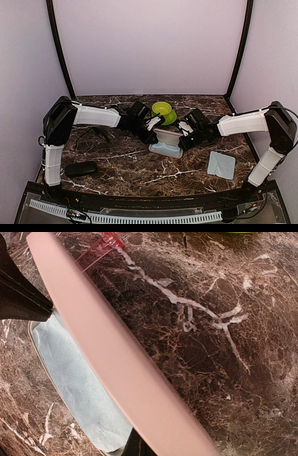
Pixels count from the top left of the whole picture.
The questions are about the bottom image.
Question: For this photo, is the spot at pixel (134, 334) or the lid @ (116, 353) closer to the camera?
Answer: the lid @ (116, 353)

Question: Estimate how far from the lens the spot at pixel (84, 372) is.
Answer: 125 millimeters

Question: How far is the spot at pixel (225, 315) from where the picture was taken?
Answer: 118 millimeters

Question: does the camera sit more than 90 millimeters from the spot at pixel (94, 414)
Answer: yes

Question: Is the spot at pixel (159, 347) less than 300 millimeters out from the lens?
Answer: yes

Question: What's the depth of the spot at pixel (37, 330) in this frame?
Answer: 139 millimeters

